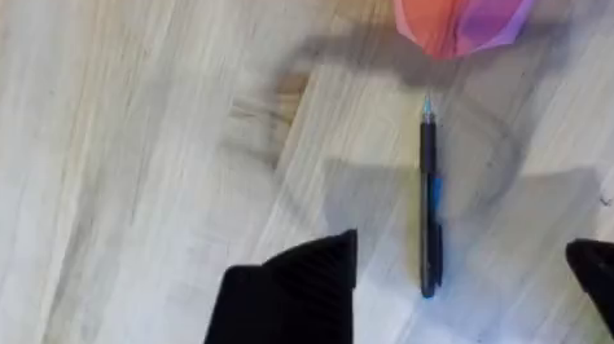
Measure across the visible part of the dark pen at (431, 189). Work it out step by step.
True span ~ 13.9 cm
Opposite edges: (431, 102), (431, 296)
Span in the image = 296 - 102 = 194 px
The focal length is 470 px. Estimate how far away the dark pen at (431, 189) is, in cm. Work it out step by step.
Distance from the camera = focal length * true span / span in the image = 470 * 13.9 / 194 = 33.7 cm
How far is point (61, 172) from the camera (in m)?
0.370
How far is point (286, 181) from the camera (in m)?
0.349
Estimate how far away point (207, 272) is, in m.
0.376
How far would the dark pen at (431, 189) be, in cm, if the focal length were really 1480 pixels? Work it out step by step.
Distance from the camera = focal length * true span / span in the image = 1480 * 13.9 / 194 = 106.0 cm
